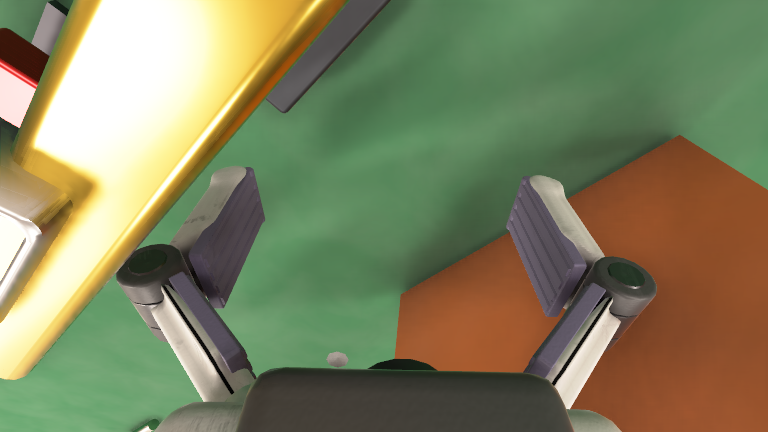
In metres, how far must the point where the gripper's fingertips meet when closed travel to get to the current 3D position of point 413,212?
0.051

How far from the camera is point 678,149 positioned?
0.147m

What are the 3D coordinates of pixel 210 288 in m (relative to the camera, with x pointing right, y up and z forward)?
(-0.050, -0.021, 0.102)

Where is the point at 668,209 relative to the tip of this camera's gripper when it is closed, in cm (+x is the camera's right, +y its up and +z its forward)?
(10.4, -0.5, -0.4)

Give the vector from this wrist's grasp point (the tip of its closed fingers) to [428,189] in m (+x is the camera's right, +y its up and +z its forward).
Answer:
(0.021, 0.006, 0.040)

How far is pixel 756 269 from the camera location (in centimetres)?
10.0

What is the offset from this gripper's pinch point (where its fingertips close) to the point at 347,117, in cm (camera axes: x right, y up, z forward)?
(-1.7, 3.4, 1.5)

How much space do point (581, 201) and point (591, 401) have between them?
0.091 metres

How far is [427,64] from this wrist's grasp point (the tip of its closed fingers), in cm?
5.3

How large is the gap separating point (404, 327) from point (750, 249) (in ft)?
0.472

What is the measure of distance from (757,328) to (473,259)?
11.4 cm

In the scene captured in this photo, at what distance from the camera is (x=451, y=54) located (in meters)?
0.135

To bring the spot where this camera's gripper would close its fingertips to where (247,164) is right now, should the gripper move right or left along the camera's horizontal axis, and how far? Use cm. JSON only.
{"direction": "left", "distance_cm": 6.5}

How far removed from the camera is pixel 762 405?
0.082 m

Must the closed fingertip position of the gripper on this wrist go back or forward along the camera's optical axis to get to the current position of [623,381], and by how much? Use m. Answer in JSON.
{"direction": "back", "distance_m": 0.031}

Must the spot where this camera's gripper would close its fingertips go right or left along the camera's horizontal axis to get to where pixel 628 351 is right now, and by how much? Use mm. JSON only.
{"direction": "right", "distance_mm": 74}

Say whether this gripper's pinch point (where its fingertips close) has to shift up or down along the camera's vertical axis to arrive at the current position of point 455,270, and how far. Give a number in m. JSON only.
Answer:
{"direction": "down", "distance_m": 0.038}

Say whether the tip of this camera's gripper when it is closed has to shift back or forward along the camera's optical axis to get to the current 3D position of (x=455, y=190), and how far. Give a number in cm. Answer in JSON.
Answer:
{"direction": "forward", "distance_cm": 4.0}

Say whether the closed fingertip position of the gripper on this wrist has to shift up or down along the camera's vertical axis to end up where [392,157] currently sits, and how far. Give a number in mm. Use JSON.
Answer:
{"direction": "up", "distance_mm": 20}

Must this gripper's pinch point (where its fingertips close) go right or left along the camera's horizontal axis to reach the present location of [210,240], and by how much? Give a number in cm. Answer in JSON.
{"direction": "left", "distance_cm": 4.9}
